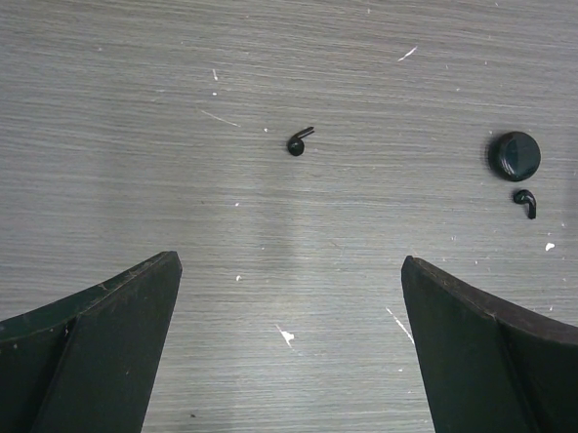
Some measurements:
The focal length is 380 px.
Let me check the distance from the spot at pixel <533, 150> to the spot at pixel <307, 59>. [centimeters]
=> Best guess: 23.3 cm.
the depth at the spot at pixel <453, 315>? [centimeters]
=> I'd estimate 10.1 cm.
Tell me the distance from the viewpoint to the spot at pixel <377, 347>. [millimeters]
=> Roughly 355 mm.
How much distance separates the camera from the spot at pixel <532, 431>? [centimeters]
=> 7.1 cm from the camera.
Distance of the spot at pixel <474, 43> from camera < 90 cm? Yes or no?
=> Yes
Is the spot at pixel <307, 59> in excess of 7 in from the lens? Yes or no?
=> Yes
